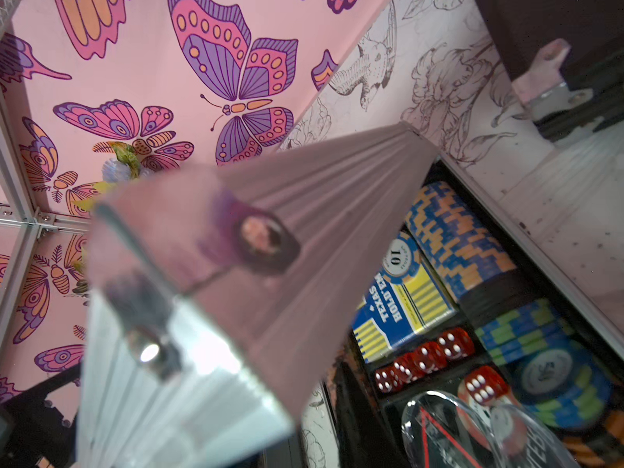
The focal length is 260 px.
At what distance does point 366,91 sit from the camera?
312mm

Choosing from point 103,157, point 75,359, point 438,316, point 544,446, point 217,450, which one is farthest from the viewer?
point 75,359

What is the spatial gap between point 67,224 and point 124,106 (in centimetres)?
39.5

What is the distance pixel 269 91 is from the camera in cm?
41.4

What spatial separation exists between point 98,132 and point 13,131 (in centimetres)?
12.2

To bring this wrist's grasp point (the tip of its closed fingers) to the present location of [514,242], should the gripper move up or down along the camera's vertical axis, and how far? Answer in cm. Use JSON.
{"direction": "up", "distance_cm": 4.4}

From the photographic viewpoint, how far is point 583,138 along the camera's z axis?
0.529 ft

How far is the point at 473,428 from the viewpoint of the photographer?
16.9 centimetres

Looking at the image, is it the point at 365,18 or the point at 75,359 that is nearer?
the point at 365,18

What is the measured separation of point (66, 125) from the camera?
41.0 centimetres

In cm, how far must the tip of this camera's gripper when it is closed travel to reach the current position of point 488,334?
11.2

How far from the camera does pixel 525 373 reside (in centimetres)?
13.9

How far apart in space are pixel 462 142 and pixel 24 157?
686 mm

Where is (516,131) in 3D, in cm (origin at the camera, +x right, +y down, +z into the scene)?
(14.1, -6.7, 18.8)

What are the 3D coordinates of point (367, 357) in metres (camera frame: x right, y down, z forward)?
(0.047, 0.098, 0.229)

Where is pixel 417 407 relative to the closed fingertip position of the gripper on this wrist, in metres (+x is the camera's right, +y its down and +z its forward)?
(0.080, 0.067, 0.100)

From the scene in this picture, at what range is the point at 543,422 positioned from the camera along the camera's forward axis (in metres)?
0.133

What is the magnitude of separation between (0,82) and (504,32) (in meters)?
0.578

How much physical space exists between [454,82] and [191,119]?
1.290 feet

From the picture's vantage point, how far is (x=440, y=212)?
17.9cm

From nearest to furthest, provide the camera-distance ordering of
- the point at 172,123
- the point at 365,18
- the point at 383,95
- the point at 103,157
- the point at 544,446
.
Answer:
the point at 544,446 → the point at 383,95 → the point at 365,18 → the point at 172,123 → the point at 103,157

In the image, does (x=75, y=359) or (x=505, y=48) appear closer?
(x=505, y=48)

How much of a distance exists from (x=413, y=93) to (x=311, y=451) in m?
0.374

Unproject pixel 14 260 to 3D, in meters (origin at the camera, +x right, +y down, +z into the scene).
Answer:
(-0.633, 0.053, 0.526)

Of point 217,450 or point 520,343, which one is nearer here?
point 217,450

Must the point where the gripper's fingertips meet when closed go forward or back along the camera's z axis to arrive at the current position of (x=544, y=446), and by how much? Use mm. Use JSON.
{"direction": "forward", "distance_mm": 35}

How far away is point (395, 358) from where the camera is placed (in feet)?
0.705
